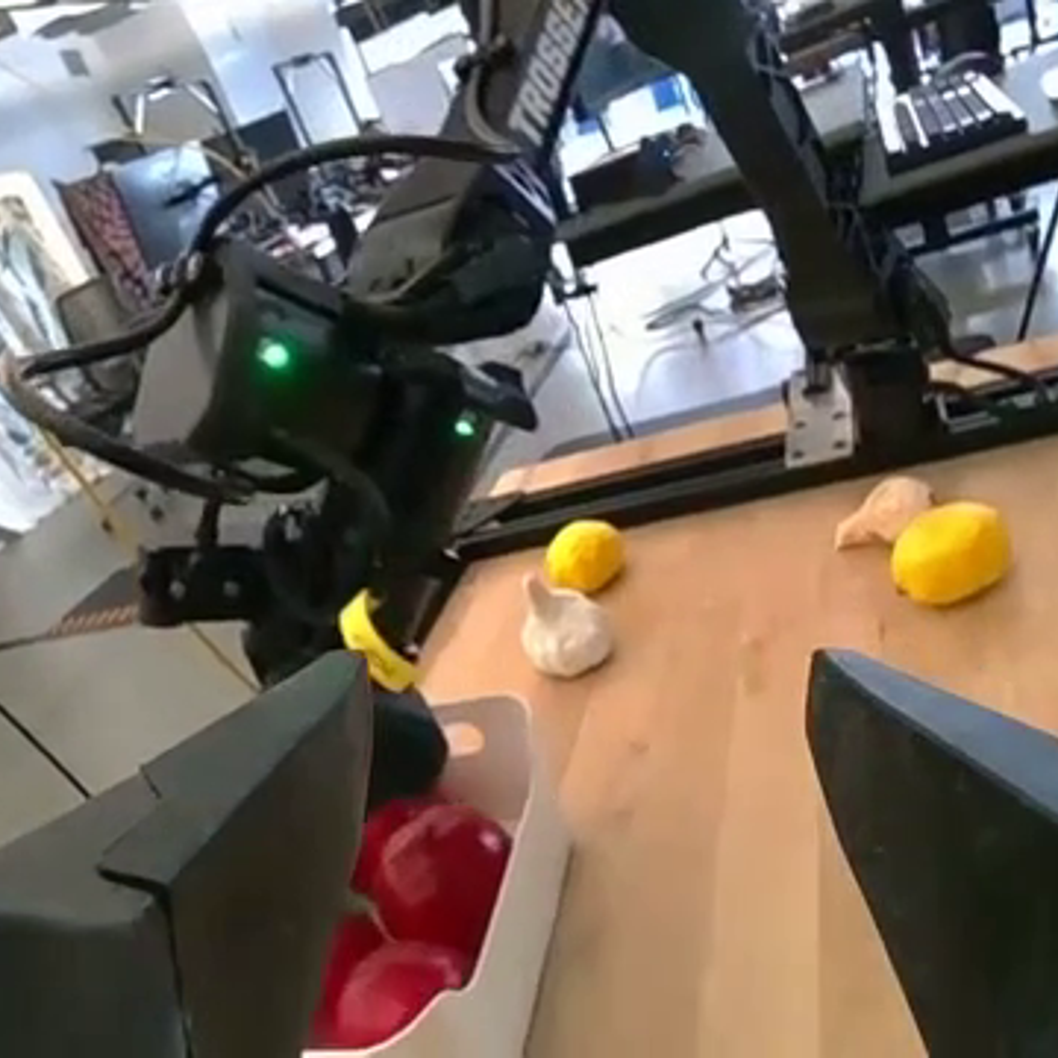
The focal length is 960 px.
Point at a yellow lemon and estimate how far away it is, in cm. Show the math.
Pixel: (956, 545)
Edge pixels: (891, 573), (1005, 535)
Size in pixels = sqrt((1005 - 891)^2 + (573 - 535)^2) = 120 px
Real size: about 6.3 cm
Depth = focal length * real size / size in pixels = 960 * 6.3 / 120 = 50.4 cm
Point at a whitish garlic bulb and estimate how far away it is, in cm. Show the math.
Pixel: (897, 501)
Edge pixels: (847, 547), (919, 482)
Size in pixels = sqrt((919 - 847)^2 + (547 - 482)^2) = 97 px
Real size: about 6.2 cm
Depth = focal length * real size / size in pixels = 960 * 6.2 / 97 = 61.4 cm
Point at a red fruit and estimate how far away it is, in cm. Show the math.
Pixel: (439, 871)
Edge pixels: (384, 858), (496, 892)
Size in pixels = sqrt((496 - 384)^2 + (892 - 858)^2) = 117 px
Real size: about 5.2 cm
Depth = focal length * real size / size in pixels = 960 * 5.2 / 117 = 42.7 cm
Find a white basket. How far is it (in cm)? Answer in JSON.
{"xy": [492, 780], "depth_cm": 49.4}
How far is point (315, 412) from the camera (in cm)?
33.0
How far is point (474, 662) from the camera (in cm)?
68.8
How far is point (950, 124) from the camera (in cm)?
114.8
